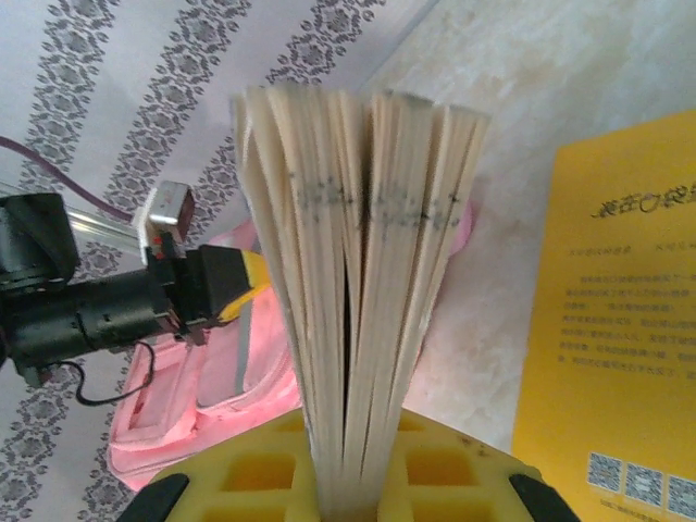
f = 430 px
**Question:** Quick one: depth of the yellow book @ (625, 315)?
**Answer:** Roughly 8.0 inches.

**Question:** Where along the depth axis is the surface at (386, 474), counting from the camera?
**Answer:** Roughly 2.5 inches.

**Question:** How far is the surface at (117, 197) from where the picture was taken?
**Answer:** Roughly 32.8 inches.

